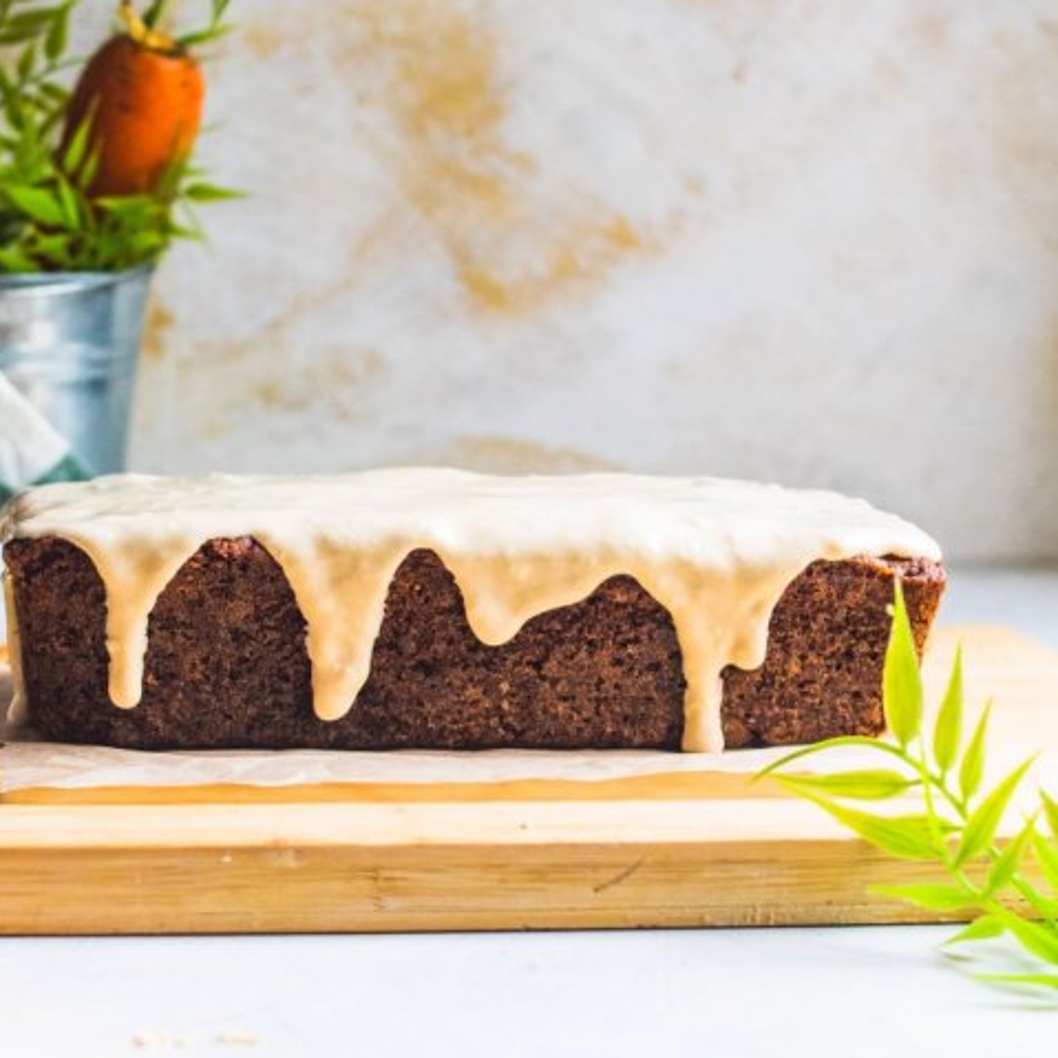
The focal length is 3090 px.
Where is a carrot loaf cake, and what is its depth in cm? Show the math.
Location: (456, 608)
Endpoints: (12, 608), (933, 615)
Size in the image = √((933 − 12)² + (615 − 608)²) = 921 px
Physical size ≈ 22.7 cm
Distance = focal length × physical size / size in the image = 3090 × 22.7 / 921 = 76.2 cm
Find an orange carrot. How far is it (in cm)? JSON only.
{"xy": [164, 65], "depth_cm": 91.1}
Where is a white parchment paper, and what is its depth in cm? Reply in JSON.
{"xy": [328, 767], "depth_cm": 74.1}
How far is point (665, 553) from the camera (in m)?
0.759
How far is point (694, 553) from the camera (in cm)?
75.9
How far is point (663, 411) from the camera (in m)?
1.073
